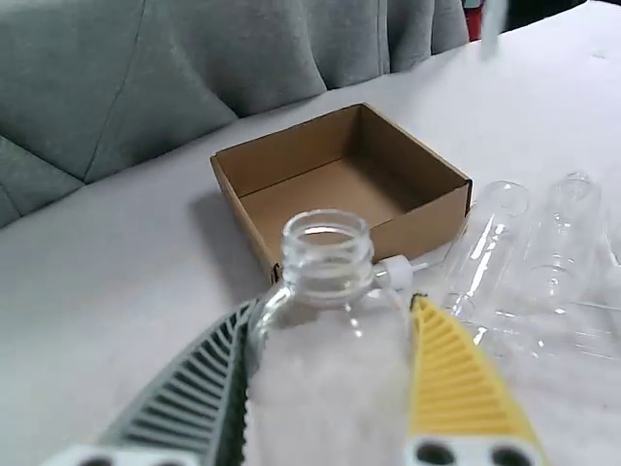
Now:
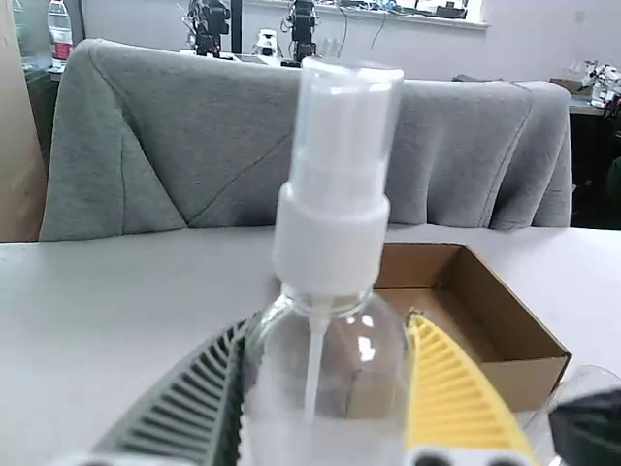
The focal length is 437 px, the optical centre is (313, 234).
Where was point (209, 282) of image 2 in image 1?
[126, 233]
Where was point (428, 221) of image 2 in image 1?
[328, 88]
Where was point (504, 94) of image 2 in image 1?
out of view
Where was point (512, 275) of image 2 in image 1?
[420, 114]
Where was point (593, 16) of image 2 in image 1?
out of view
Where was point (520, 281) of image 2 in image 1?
[428, 118]
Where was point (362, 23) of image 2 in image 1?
out of view
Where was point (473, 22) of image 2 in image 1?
out of view
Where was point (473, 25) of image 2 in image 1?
out of view
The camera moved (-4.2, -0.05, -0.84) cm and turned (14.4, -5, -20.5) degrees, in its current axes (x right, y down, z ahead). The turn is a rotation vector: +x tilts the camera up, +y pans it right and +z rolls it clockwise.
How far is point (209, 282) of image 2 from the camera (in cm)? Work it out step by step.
Same point in image 1: (126, 233)
Lens distortion: small
With the camera's turn undone = (126, 233) rotated by (-14.4, 5, 20.5) degrees = (160, 282)
Disparity in x = 160 - 209 = -49 px
Pixels from centre = 160 - 313 = -153 px
Depth = (focal length · move right - pixels from centre · move ahead) / disparity = (437 · (-4.2) - (-153) · (-0.84)) / (-49) = (-1835.4 - 128.52) / (-49) = -1963.92 / (-49) = 40.1 cm
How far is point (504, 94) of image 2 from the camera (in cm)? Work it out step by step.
Same point in image 1: out of view, so can't triangulate
Estimated depth ≈ 46.0 cm
